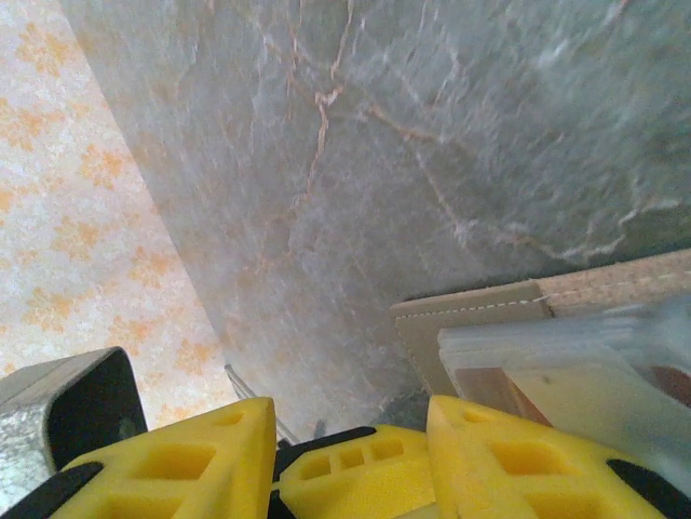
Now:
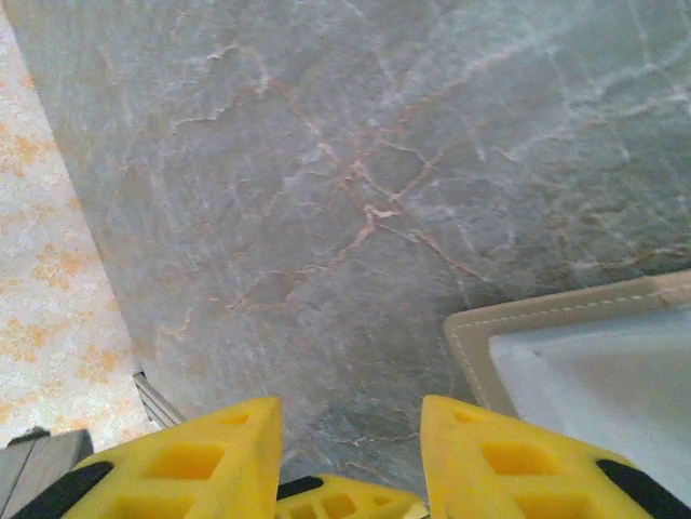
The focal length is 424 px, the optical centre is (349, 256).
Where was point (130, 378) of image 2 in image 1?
[222, 370]
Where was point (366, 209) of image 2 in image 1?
[316, 100]
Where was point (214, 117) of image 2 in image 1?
[194, 59]
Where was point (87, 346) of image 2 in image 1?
[181, 340]
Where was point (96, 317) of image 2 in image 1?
[186, 312]
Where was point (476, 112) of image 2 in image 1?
out of view
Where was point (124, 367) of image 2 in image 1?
[216, 359]
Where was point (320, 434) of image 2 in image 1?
[351, 401]
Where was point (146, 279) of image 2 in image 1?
[205, 264]
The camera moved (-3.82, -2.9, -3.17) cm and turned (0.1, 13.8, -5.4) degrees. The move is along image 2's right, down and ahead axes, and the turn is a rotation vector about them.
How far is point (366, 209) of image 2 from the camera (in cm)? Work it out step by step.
Same point in image 1: (316, 100)
Lens distortion: small
With the camera's turn undone = (316, 100) rotated by (-0.1, -13.8, 5.4) degrees = (225, 86)
Parallax in x = 225 - 366 = -141 px
Pixels from centre = 225 - 349 = -124 px
Depth = (focal length * move right - pixels from centre * move ahead) / parallax = (424 * (-3.82) - (-124) * (-3.17)) / (-141) = (-1619.68 - 393.08) / (-141) = -2012.76 / (-141) = 14.3 cm
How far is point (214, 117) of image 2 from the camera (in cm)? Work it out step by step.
Same point in image 1: (194, 59)
Lens distortion: small
With the camera's turn undone = (194, 59) rotated by (-0.1, -13.8, 5.4) degrees = (88, 15)
Parallax in x = 88 - 214 = -126 px
Pixels from centre = 88 - 349 = -261 px
Depth = (focal length * move right - pixels from centre * move ahead) / parallax = (424 * (-3.82) - (-261) * (-3.17)) / (-126) = (-1619.68 - 827.37) / (-126) = -2447.05 / (-126) = 19.4 cm
